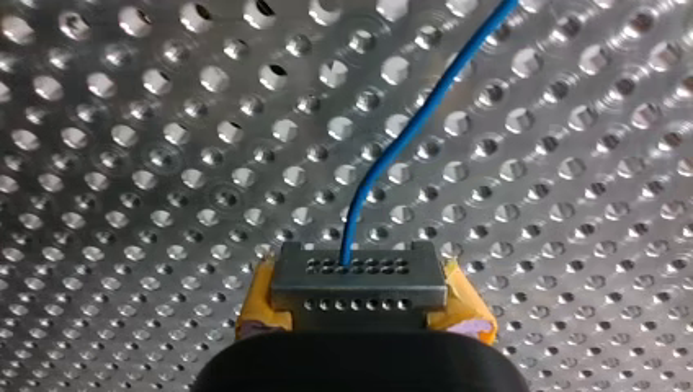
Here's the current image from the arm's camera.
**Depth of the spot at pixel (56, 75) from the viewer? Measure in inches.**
6.6

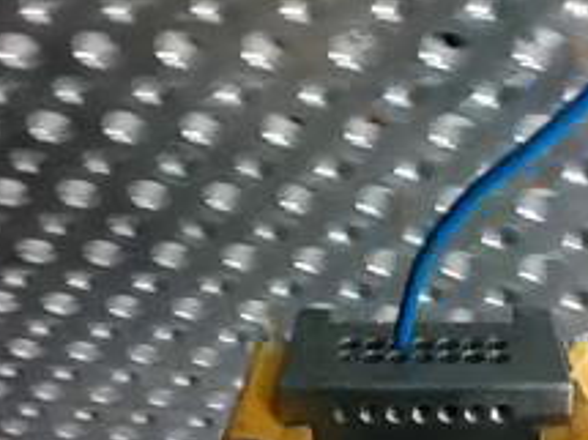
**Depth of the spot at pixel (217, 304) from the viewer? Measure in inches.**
9.5

